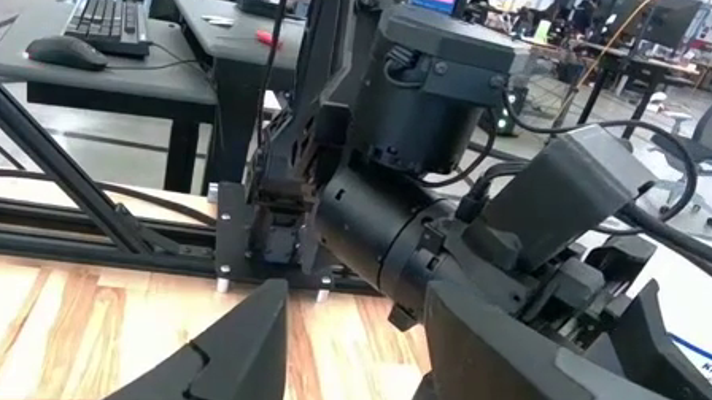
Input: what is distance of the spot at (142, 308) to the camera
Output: It's roughly 459 mm from the lens.
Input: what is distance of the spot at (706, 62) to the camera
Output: It's roughly 4929 mm from the lens.
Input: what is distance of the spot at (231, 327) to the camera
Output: It's roughly 78 mm from the lens.
